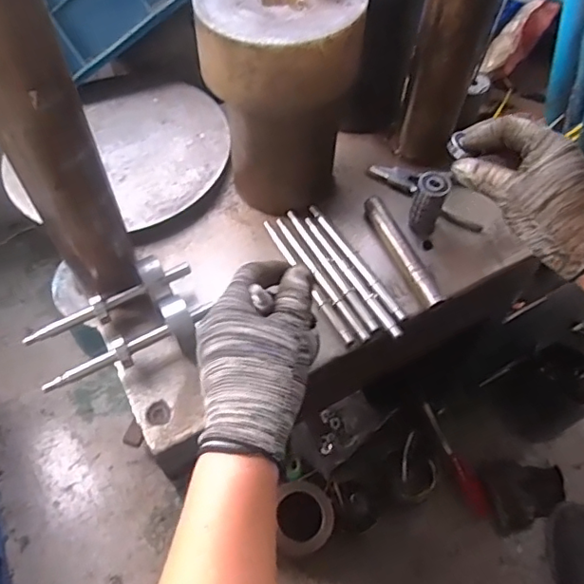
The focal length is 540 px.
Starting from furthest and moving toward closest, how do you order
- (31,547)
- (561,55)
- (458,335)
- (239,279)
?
(458,335) > (31,547) > (561,55) > (239,279)

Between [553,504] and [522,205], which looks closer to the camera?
[522,205]

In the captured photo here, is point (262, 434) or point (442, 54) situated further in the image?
point (442, 54)

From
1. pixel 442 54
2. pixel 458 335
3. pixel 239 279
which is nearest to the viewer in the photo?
pixel 239 279

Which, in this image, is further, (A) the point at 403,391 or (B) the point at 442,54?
(A) the point at 403,391

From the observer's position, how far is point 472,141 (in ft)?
1.569

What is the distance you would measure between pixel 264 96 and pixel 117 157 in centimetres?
23.8

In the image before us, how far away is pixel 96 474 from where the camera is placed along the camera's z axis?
870 millimetres

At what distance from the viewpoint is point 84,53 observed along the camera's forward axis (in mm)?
634

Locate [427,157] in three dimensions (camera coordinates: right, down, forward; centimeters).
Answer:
(16.0, -16.1, 64.7)

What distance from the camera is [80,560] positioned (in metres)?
0.796

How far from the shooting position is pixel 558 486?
87.2 centimetres

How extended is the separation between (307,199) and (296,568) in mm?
538

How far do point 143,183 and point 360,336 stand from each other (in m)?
0.292

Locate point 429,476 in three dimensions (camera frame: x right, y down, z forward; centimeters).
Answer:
(20.7, 27.8, 84.8)

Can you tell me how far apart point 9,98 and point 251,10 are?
21.0cm

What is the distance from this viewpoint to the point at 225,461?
345mm

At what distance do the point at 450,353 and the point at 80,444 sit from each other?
2.129 feet

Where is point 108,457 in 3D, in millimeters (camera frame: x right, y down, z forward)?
(-303, 272, 886)

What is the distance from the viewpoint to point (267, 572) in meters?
0.342

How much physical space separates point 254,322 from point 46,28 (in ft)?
0.750

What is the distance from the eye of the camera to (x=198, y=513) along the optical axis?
33.2cm

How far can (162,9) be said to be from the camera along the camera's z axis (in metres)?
0.637
